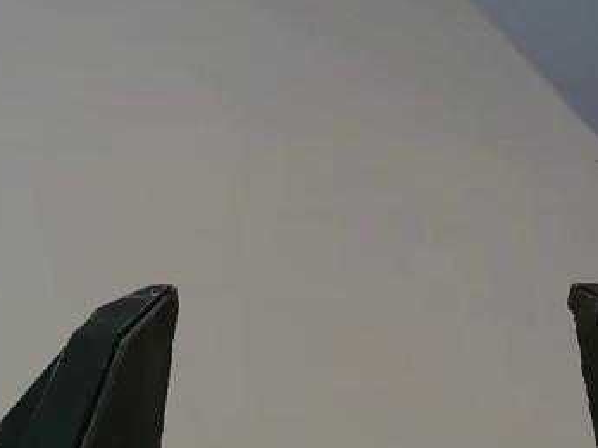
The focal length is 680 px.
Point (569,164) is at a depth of seventeen inches.
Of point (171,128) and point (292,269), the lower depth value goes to point (292,269).
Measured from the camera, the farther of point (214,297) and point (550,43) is point (550,43).
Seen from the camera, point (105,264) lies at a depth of eleven inches.
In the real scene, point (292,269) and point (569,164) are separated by nine inches, point to point.
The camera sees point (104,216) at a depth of twelve inches.
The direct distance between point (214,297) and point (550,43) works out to thirty-six inches.
